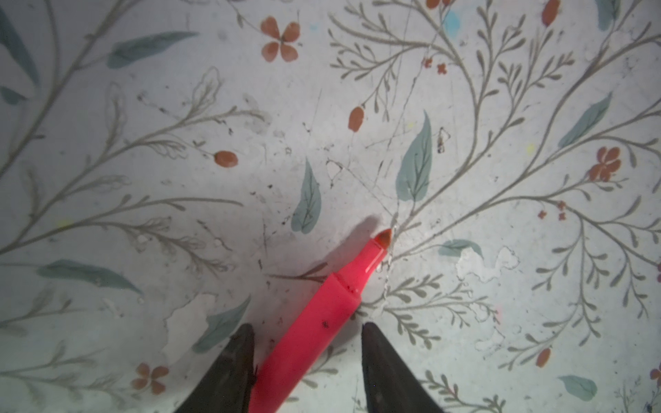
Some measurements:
lateral move to align with the pink pen at (336, 297): 10 millimeters to the right
gripper line to the pink pen at (336, 297), vertical (wrist cam): 21 millimeters up
camera-to-pink pen at (336, 297) distance: 85 millimeters
